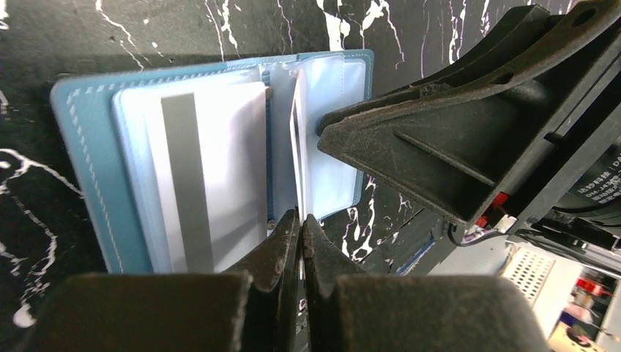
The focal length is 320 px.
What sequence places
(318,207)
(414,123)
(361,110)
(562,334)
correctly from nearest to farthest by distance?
1. (414,123)
2. (361,110)
3. (318,207)
4. (562,334)

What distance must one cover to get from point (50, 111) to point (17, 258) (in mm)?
52

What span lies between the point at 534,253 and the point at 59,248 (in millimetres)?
986

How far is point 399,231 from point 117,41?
0.272 metres

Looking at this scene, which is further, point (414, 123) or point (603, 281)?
point (603, 281)

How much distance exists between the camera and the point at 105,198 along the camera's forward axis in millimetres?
109

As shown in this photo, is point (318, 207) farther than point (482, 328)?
Yes

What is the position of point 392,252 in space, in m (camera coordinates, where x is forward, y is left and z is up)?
(0.314, -0.087, -0.073)

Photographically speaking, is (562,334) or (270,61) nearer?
(270,61)

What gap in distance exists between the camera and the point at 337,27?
6.52 inches

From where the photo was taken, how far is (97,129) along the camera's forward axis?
10.0 cm

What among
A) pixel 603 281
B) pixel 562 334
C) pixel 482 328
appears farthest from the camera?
pixel 603 281

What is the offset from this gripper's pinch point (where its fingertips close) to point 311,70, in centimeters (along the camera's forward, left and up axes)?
(0.5, -0.6, 7.1)

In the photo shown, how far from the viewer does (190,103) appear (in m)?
0.114

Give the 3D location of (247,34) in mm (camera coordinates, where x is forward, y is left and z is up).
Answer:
(134, 24, 61)

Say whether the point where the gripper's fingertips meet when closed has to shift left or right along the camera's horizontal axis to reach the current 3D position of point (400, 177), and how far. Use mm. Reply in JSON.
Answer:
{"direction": "right", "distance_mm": 48}

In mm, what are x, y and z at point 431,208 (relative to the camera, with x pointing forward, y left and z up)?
(147, -59, -14)

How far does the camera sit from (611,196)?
14.5cm

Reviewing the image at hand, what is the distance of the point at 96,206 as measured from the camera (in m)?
0.108

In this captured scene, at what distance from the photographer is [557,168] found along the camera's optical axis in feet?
0.425

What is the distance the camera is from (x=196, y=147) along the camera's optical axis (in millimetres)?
121

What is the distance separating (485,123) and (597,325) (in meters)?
3.373

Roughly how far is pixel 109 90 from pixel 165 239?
0.191 feet

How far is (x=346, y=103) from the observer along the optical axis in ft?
0.588

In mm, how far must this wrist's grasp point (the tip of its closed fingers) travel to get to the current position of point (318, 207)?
45

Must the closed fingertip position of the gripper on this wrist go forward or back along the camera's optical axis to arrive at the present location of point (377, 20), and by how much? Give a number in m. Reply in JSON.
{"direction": "forward", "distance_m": 0.034}
